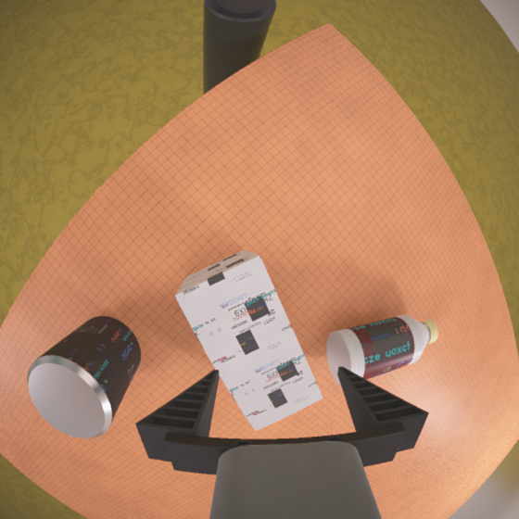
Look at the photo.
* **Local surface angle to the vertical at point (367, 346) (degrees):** 50 deg
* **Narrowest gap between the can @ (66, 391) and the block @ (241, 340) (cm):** 7.5 cm
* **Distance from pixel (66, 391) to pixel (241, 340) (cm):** 13.4 cm
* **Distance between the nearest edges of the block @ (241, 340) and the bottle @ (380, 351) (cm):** 4.0 cm
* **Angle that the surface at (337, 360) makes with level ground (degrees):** 90 deg
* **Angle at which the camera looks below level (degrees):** 79 deg
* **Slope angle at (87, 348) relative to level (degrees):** 90 deg
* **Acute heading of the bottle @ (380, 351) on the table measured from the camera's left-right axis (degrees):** 5 deg
